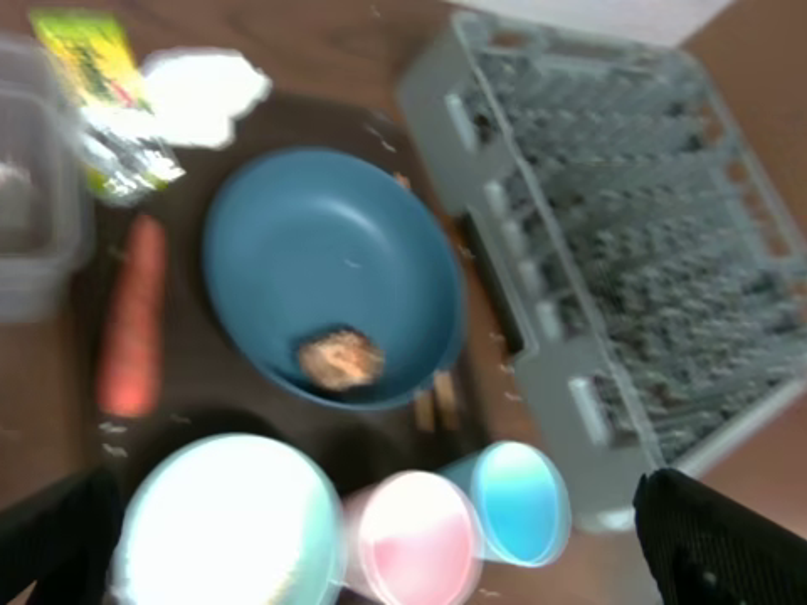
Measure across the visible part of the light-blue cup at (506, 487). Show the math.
True size ≈ 8.0 cm
Opposite edges: (487, 447), (543, 563)
Apparent size = √((543 − 487)² + (563 − 447)²) = 129 px
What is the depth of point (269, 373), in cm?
34.3
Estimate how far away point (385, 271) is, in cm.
46.9
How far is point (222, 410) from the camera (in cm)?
36.2
